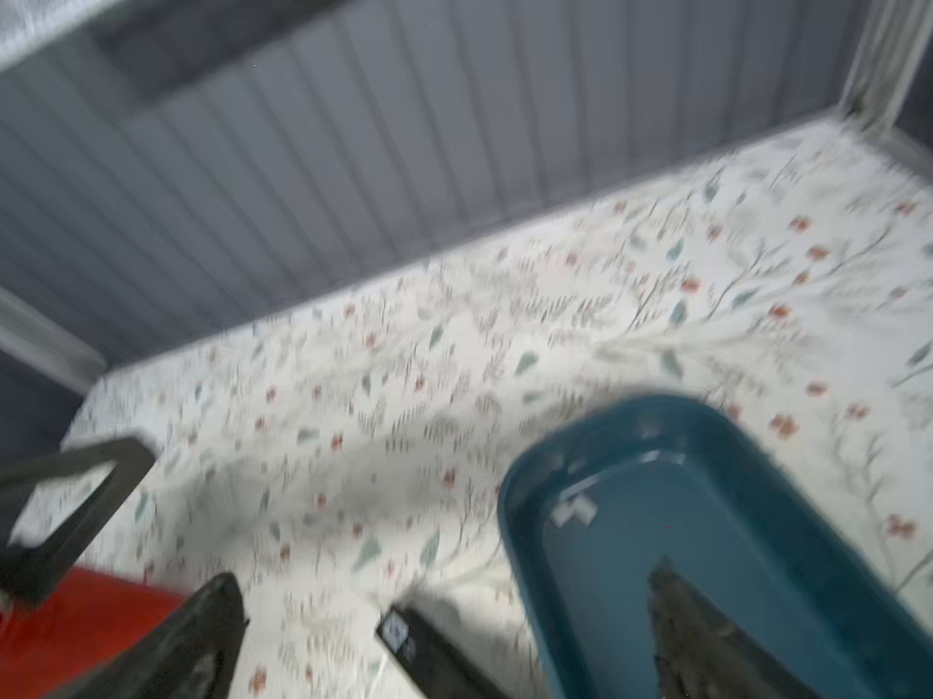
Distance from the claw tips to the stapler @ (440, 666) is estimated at 22cm.
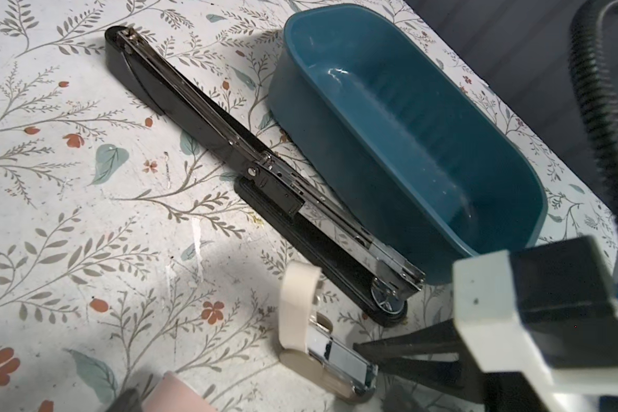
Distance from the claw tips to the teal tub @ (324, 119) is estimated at 21cm.
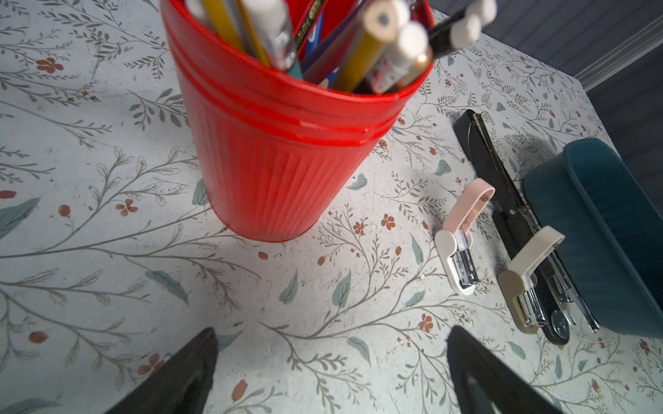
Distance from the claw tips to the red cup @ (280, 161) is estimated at 7cm.
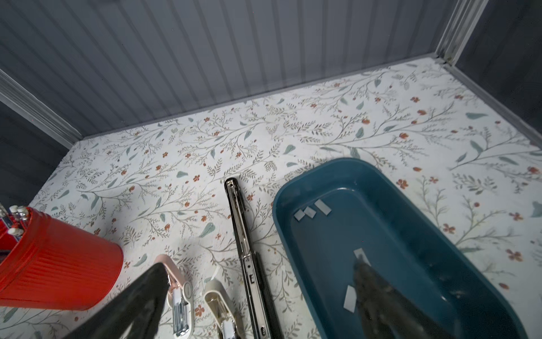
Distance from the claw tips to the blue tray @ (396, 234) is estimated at 26cm.
